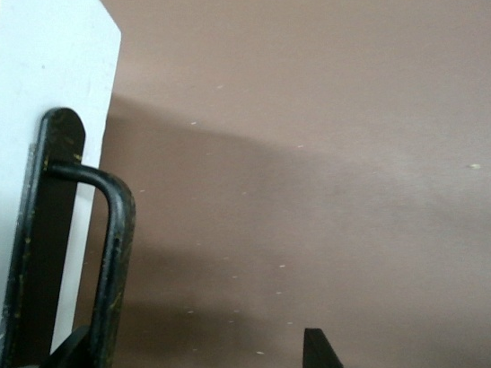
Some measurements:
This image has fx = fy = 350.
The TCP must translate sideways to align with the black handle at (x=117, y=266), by 2.8 cm to the left.
